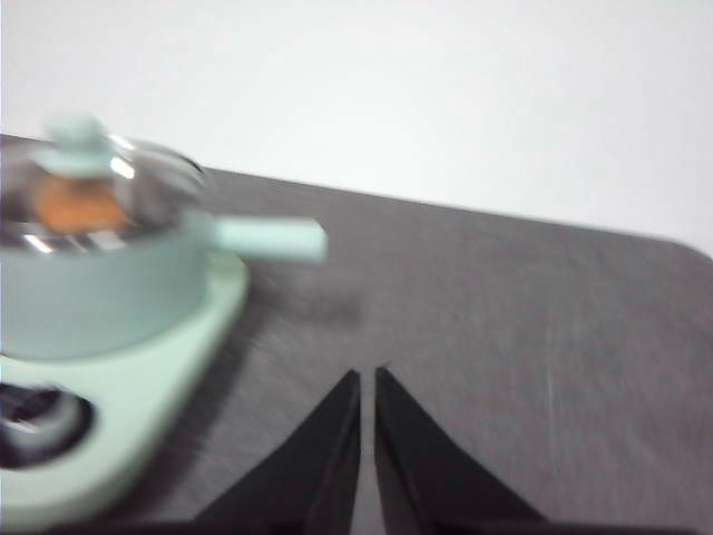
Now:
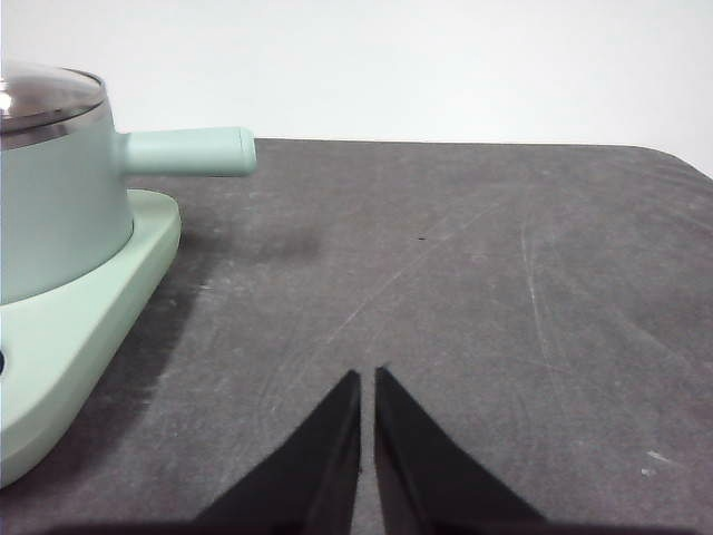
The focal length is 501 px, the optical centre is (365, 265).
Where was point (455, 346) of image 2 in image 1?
[472, 439]
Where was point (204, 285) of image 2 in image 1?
[255, 341]
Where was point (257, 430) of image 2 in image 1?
hidden
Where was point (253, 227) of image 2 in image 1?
[303, 284]
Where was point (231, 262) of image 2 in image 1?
[281, 318]
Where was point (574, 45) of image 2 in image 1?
[626, 141]
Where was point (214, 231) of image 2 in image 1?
[268, 282]
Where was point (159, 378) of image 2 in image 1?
[212, 430]
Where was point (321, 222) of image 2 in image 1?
[364, 286]
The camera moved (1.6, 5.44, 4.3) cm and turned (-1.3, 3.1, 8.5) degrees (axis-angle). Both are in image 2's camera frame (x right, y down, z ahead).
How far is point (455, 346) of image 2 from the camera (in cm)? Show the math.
Match in image 1: (472, 439)
Lens distortion: small
With the camera's turn undone = (472, 439) rotated by (1.3, -3.1, -8.5) degrees = (467, 409)
Parallax in y = 409 - 346 = 63 px
Pixels from centre = 409 - 265 = 144 px
Depth = (focal length * move down - pixels from centre * move ahead) / parallax = (501 * 5.44 - 144 * 4.3) / 63 = (2725.44 - 619.2) / 63 = 2106.24 / 63 = 33.4 cm
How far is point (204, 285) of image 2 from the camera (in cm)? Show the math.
Match in image 1: (255, 341)
Lens distortion: small
With the camera's turn undone = (255, 341) rotated by (1.3, -3.1, -8.5) degrees = (239, 348)
Parallax in y = 348 - 285 = 63 px
Pixels from centre = 348 - 265 = 83 px
Depth = (focal length * move down - pixels from centre * move ahead) / parallax = (501 * 5.44 - 83 * 4.3) / 63 = (2725.44 - 356.9) / 63 = 2368.54 / 63 = 37.6 cm
